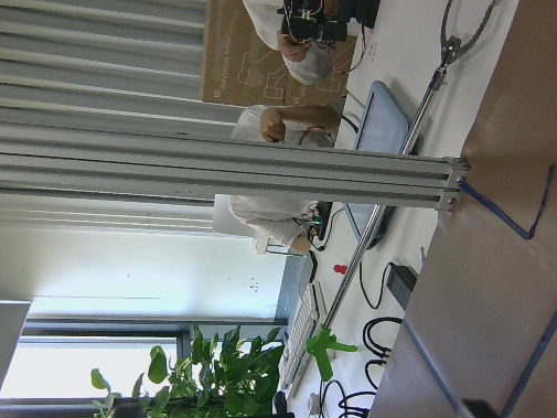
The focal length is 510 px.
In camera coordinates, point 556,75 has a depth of 21 inches.
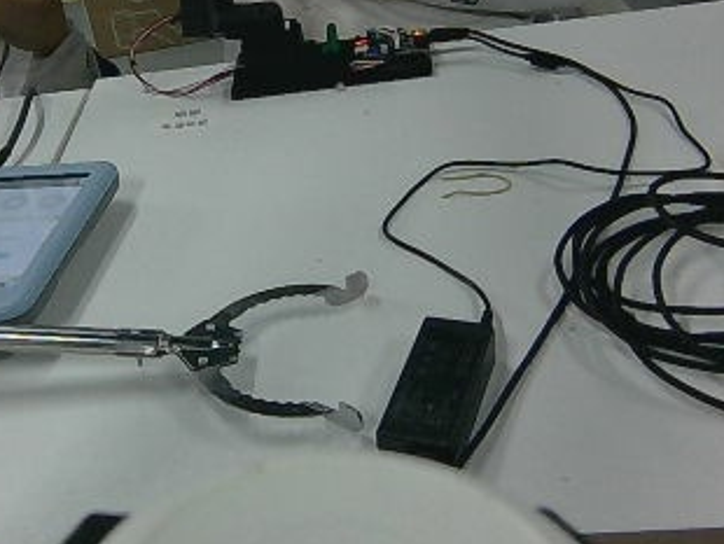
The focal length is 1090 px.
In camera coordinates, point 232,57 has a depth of 45 inches.
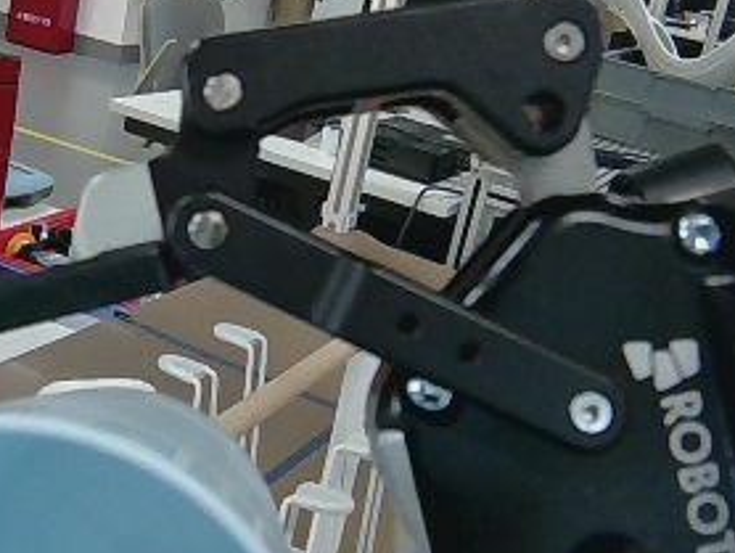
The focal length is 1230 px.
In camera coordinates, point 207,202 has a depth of 6 inches.
